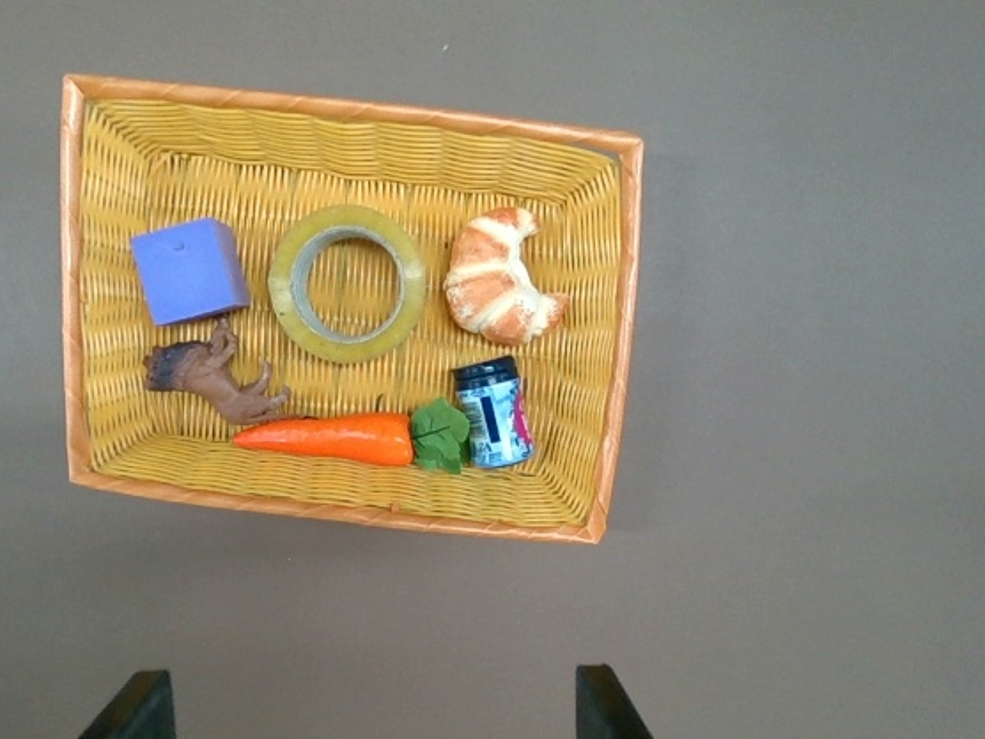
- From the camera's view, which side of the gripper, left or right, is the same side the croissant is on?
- right
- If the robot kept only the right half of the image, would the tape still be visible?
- no
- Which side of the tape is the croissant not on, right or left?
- left
